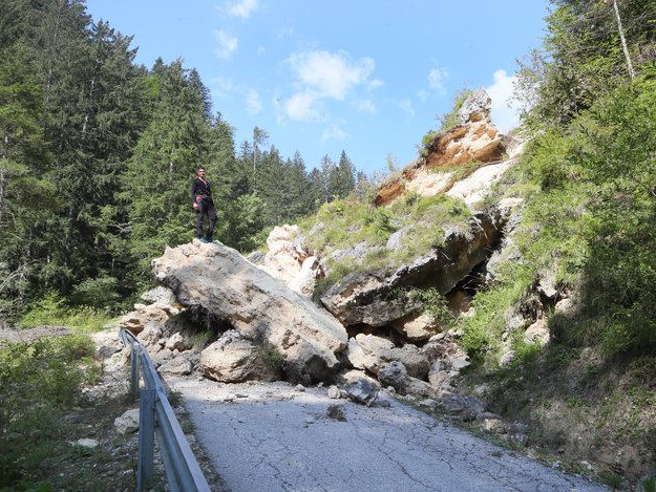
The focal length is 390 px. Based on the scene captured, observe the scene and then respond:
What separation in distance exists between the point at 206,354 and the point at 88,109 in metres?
25.5

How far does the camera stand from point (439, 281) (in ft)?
41.4

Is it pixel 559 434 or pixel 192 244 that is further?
pixel 192 244

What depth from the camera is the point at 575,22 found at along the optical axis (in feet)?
42.9

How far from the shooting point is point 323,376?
9066mm

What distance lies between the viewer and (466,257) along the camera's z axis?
505 inches

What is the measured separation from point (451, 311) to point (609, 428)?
7.11 metres

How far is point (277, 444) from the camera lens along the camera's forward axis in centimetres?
472

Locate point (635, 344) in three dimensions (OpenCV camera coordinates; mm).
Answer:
(4838, 1552, 6072)

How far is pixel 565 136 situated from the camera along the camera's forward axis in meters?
11.7

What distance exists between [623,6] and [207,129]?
76.2 ft

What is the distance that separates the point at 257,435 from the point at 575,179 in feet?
32.7

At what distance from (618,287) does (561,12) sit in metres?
11.8

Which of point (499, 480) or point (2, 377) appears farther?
point (2, 377)

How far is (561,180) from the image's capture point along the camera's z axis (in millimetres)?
10732

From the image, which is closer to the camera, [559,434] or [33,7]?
[559,434]

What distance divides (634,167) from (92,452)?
8.02 metres

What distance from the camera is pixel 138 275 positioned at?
23.7 meters

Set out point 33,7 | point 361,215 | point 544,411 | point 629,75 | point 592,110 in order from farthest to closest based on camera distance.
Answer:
1. point 33,7
2. point 361,215
3. point 629,75
4. point 592,110
5. point 544,411

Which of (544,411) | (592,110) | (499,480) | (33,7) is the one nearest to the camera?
(499,480)

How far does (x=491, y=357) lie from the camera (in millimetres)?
9509

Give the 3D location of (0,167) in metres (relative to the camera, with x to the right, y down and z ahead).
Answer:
(-12.49, -3.00, 15.15)

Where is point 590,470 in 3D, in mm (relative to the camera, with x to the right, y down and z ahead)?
(3311, 2833, 4880)
